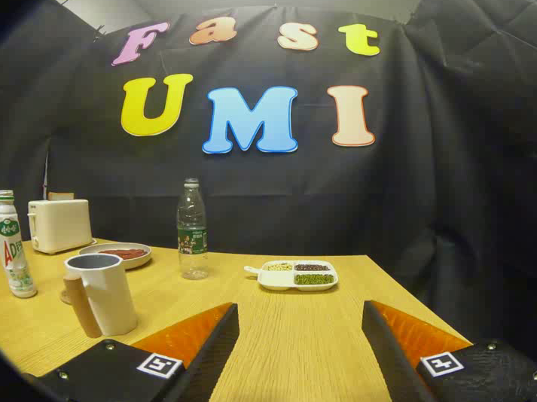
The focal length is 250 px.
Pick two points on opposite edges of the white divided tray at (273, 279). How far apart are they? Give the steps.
Physical span ≈ 15.1 cm
Edges: (257, 275), (337, 275)
Apparent span = 337 - 257 = 80 px
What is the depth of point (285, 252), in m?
0.861
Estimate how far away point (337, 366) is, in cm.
20.0
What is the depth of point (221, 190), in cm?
82.0
